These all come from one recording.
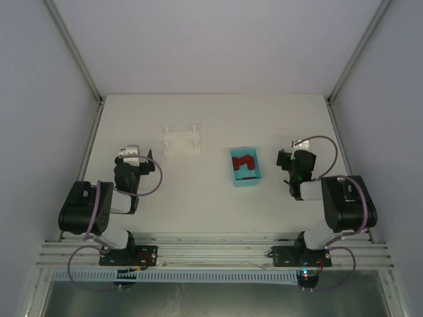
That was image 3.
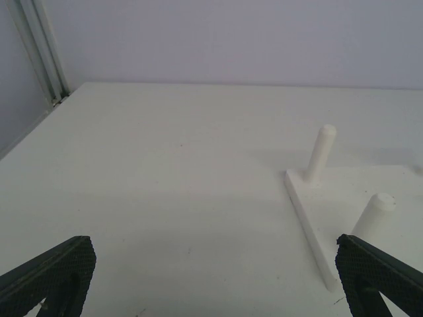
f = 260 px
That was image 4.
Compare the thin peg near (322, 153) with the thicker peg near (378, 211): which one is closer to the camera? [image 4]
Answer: thicker peg
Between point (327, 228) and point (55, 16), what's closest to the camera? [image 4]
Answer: point (327, 228)
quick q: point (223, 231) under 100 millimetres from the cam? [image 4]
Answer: No.
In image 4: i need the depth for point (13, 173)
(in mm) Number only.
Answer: 269
